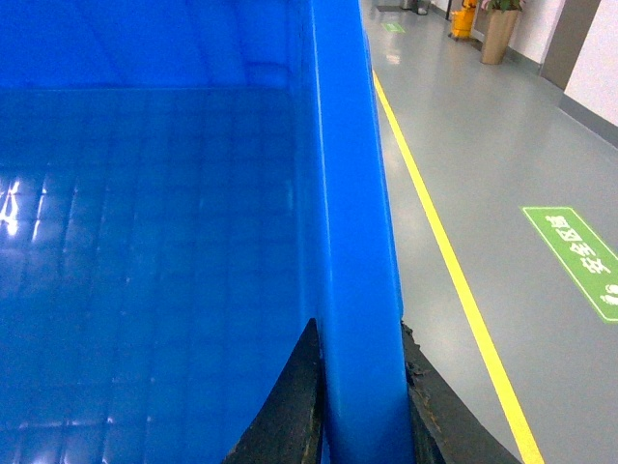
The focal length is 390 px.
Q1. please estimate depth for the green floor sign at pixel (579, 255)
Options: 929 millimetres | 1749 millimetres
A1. 1749 millimetres

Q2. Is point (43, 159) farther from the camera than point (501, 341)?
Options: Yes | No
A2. No

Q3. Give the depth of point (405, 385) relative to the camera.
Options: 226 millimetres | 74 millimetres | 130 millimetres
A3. 74 millimetres

